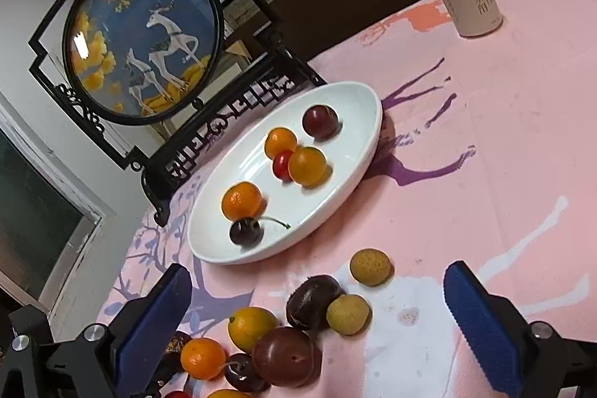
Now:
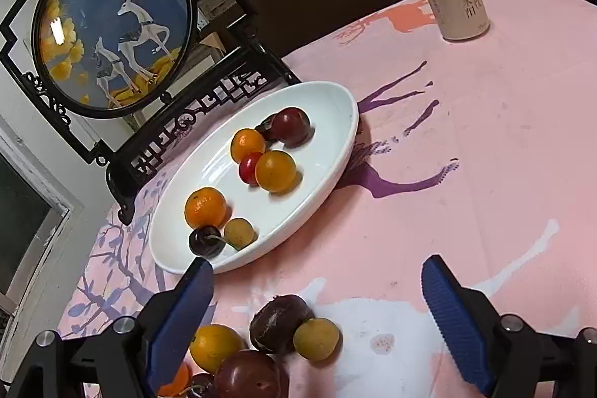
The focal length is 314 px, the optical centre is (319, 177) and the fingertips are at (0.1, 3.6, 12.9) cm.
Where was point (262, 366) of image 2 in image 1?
[297, 341]
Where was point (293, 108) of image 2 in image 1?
[322, 105]
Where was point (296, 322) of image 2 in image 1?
[329, 298]
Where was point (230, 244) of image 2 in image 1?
[267, 233]
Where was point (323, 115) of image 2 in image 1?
[350, 113]
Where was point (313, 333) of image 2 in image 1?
[344, 307]
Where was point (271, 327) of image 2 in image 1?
[305, 302]
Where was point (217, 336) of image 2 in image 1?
[254, 316]
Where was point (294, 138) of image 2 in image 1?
[324, 132]
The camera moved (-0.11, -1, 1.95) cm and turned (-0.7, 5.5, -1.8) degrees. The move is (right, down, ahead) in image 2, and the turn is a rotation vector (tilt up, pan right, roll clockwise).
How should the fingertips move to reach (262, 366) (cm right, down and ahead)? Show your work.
In image 1: (297, 341)
Lens distortion: too large to triangulate
Estimated depth ≈ 14.7 cm
Right of the camera ≈ -3.2 cm
Down from the camera ≈ 10.4 cm
Offset = (right, down, depth) − fingertips = (-3.2, 10.4, 14.7) − (0.1, 3.6, 12.9) = (-3.3, 6.8, 1.8) cm
Is that point where the fingertips would close? no
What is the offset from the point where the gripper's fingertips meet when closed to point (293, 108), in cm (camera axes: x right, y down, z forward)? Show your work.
In image 1: (322, 105)
Lens distortion: small
With the camera's turn undone = (322, 105) rotated by (0.7, -5.5, 1.8) degrees = (294, 100)
Disparity in y = 100 − 108 = -8 px, too small to triangulate
Estimated depth ≈ 31.1 cm
Right of the camera ≈ -2.6 cm
Down from the camera ≈ -7.0 cm
Offset = (right, down, depth) − fingertips = (-2.6, -7.0, 31.1) − (0.1, 3.6, 12.9) = (-2.7, -10.6, 18.2) cm
Is that point where the fingertips would close? no
